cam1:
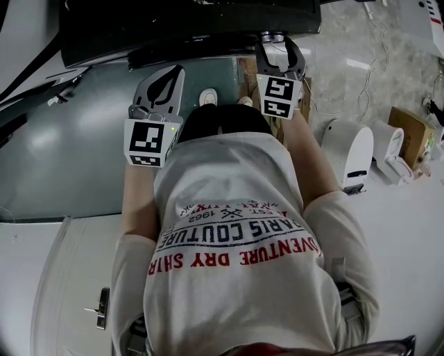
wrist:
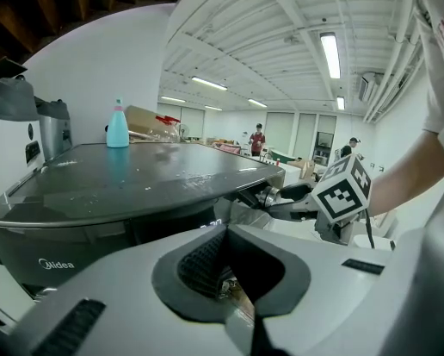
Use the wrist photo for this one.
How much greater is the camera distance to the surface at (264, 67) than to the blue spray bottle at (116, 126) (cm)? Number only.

192

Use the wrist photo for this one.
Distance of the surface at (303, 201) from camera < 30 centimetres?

yes

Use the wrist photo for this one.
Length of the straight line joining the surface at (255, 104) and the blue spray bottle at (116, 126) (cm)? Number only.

489

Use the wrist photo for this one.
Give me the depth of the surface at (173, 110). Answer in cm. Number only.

492

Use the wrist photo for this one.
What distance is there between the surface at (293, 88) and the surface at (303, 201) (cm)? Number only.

425

